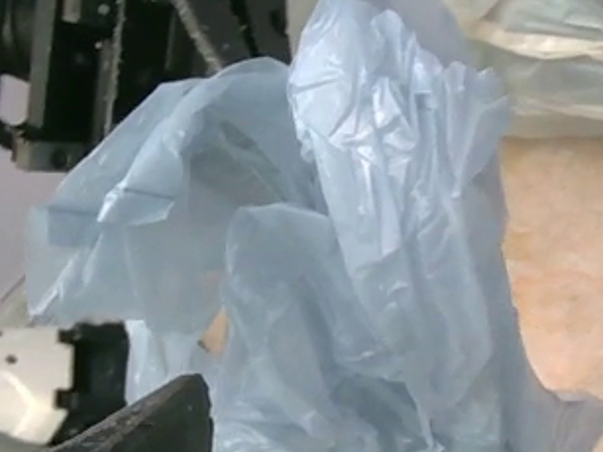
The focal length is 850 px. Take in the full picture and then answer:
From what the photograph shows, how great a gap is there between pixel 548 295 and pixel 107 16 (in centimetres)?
41.2

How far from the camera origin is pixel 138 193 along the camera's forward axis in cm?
17.3

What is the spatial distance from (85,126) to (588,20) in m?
0.320

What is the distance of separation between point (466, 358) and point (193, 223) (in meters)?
0.065

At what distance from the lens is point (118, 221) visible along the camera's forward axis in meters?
0.172

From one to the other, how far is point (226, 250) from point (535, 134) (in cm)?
46.1

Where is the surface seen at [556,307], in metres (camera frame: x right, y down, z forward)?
(0.179, 0.057, 0.575)

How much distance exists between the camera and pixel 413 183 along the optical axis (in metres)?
0.163

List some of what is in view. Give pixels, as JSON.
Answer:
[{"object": "bag", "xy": [338, 307]}]

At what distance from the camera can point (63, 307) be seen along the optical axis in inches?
7.10

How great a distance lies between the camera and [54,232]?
17.0cm

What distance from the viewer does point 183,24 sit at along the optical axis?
0.858ft

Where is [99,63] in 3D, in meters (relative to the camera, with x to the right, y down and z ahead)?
(-0.059, -0.048, 0.270)

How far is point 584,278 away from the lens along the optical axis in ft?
1.882

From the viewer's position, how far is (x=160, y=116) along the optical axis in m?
0.182
